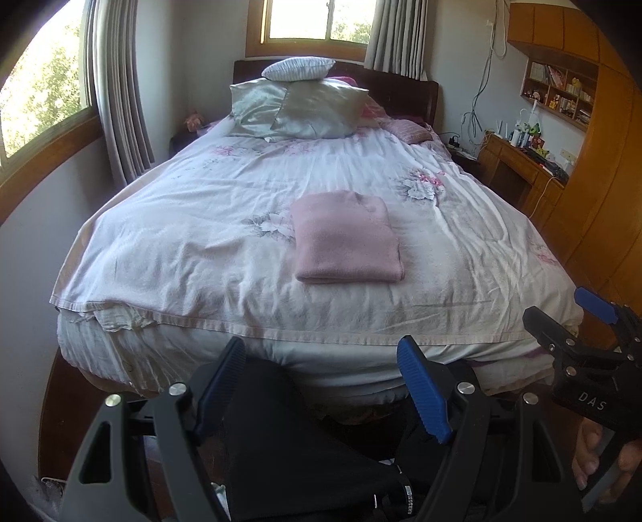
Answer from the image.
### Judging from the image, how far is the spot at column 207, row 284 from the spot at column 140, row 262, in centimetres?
Estimated: 17.8 cm.

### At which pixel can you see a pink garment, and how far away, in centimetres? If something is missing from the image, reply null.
column 345, row 239, 50.0 cm

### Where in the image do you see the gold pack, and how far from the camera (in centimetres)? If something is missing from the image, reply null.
null

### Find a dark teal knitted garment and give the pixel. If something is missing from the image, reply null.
null

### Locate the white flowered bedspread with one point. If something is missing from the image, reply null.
column 193, row 241

